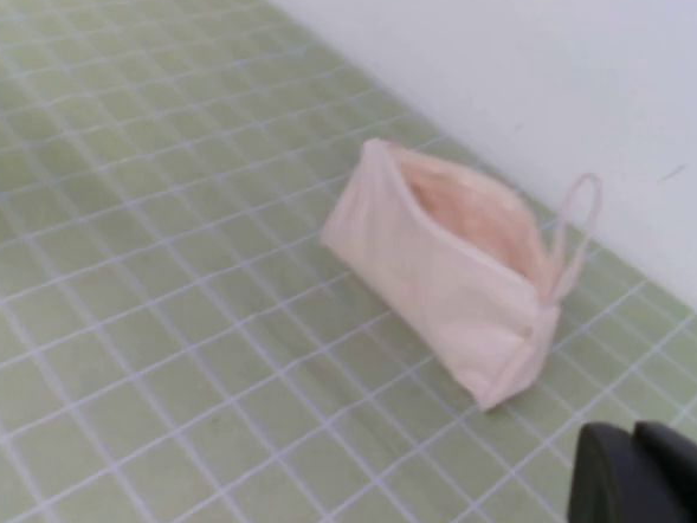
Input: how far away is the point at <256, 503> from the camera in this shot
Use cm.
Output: 39.8 cm
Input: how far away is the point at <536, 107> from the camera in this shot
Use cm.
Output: 64.3 cm
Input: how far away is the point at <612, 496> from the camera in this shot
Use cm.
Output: 9.2 cm
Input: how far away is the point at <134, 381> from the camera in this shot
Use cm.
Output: 42.8 cm
